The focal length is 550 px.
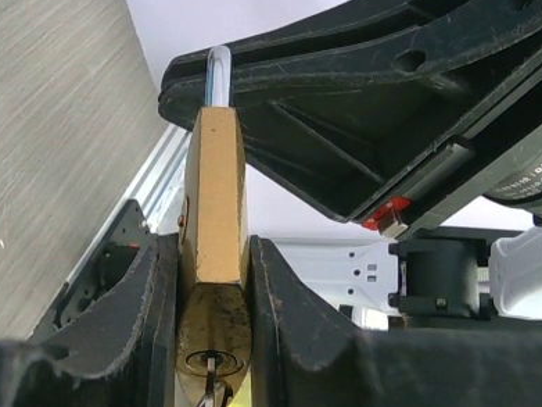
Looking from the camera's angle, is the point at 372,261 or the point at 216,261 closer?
the point at 216,261

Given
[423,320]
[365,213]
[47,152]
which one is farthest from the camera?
[47,152]

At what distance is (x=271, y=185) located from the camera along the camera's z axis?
91.6 centimetres

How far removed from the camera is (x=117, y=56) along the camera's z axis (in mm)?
672

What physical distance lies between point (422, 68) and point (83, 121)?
0.521m

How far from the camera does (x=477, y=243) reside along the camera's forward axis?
0.458 metres

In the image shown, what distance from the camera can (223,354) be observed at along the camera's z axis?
12.9cm

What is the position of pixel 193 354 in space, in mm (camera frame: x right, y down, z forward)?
(-18, 35, 129)

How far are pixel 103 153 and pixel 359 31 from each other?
528 millimetres

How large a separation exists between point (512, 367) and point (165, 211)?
0.775 metres

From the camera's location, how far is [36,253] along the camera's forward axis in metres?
0.531

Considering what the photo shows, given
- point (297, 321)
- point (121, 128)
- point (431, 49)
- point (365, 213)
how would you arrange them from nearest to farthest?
1. point (297, 321)
2. point (431, 49)
3. point (365, 213)
4. point (121, 128)

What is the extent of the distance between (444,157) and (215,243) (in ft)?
0.294

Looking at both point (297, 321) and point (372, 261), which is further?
point (372, 261)

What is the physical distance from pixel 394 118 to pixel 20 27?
45.3cm

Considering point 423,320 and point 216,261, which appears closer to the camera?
point 216,261

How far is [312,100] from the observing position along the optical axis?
17.6 centimetres

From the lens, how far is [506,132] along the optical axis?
171mm

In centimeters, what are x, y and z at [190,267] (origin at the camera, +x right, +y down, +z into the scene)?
(-1.8, 1.4, 12.2)

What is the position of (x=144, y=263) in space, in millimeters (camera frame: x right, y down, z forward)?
(-26, 12, 113)

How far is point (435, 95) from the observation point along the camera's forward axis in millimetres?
171

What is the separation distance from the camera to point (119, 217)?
67.1 cm

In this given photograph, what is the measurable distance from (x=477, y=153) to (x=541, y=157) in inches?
1.16
